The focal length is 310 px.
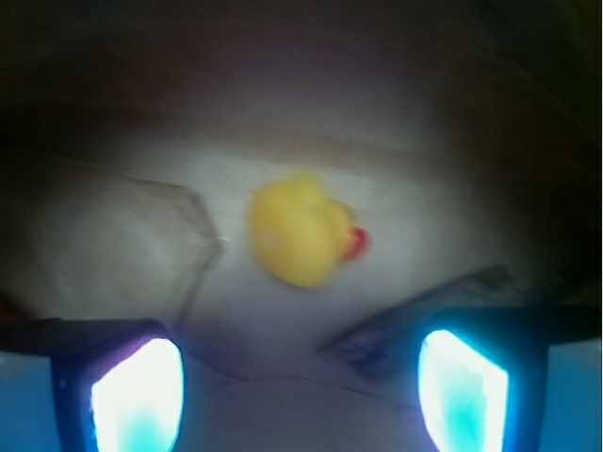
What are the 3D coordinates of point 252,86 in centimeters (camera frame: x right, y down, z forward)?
(-1.0, -4.2, 9.0)

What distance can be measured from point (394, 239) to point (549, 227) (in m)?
0.055

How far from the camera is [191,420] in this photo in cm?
10.0

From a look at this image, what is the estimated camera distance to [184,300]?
10.2 cm

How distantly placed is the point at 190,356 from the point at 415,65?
0.110 metres

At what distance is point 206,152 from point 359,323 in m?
0.076

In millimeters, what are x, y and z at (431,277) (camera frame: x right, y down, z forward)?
(49, 16, 103)

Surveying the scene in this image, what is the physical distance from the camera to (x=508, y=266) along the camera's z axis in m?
0.102

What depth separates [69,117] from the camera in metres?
0.097

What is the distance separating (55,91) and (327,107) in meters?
0.085

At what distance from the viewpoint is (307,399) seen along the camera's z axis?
0.333 feet

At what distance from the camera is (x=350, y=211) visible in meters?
0.104

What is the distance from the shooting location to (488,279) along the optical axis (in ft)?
0.334

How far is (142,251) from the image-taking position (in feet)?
0.335

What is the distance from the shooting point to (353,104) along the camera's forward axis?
91 mm

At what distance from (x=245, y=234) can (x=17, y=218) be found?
8.2 centimetres

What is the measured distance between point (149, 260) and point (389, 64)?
9.3 centimetres

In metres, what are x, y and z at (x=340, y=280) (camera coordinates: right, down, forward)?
(0.018, 0.016, 0.103)
